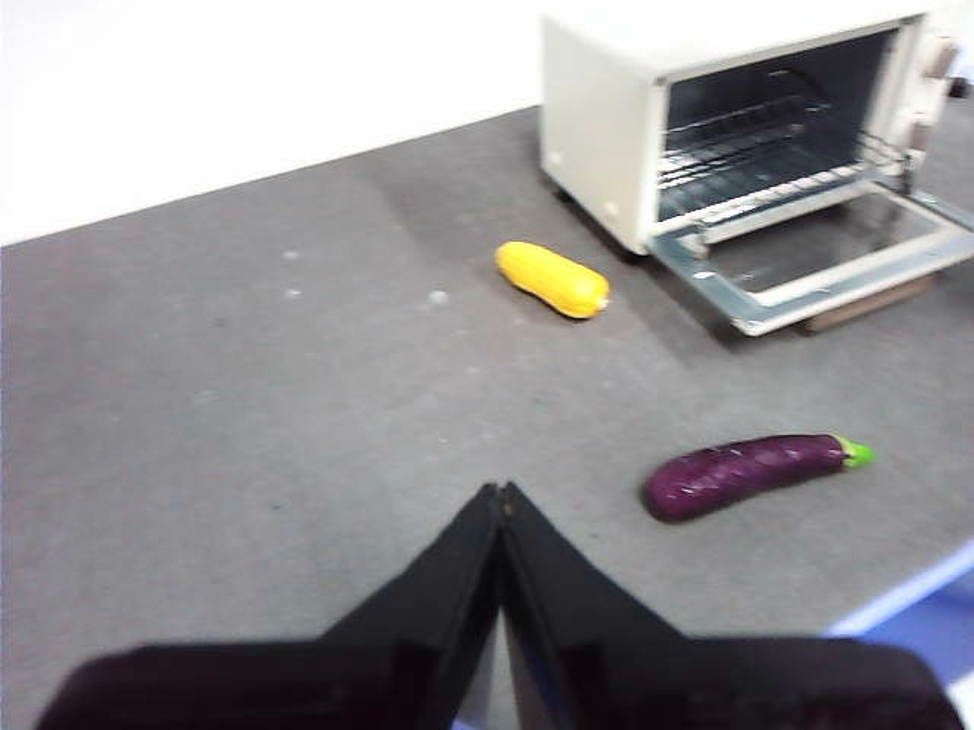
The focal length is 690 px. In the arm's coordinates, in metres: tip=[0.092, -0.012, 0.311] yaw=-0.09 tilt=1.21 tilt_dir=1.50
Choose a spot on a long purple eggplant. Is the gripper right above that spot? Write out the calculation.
Long purple eggplant: pixel (738, 473)
Spot straight below the gripper: below the picture
Gap right in the picture ≈ 0.146 m
Gap up in the picture ≈ 0.228 m
Picture right, in the arm's axes = (cos(yaw), sin(yaw)) = (cos(-0.09), sin(-0.09)) = (0.996, -0.090)
Picture up, in the arm's axes = (-sin(yaw), cos(yaw)) = (0.090, 0.996)
Move = gap right × picture right + gap up × picture up = 0.146 × (0.996, -0.090) + 0.228 × (0.090, 0.996) = (0.166, 0.214) m
Target = tip + move = (0.092, -0.012) + (0.166, 0.214) = (0.258, 0.202) m
Length of the move = √(0.166² + 0.214²) = 0.271 m
Lined up (within 0.02 m)? 0.271 ≥ 0.02, so no
